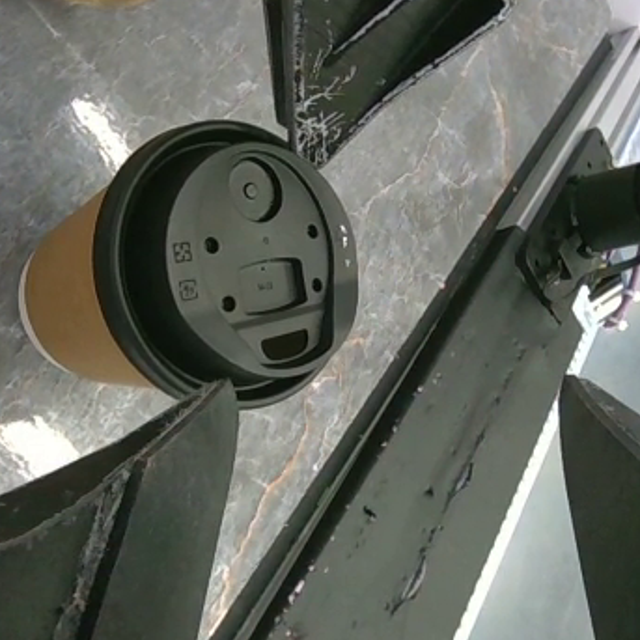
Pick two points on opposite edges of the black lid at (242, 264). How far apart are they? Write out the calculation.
True size ~ 8.2 cm
Opposite edges: (96, 245), (355, 279)
Apparent size = sqrt((355 - 96)**2 + (279 - 245)**2) = 261 px
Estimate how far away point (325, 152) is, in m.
0.227
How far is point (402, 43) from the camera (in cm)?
20.7
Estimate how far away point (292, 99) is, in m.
0.210
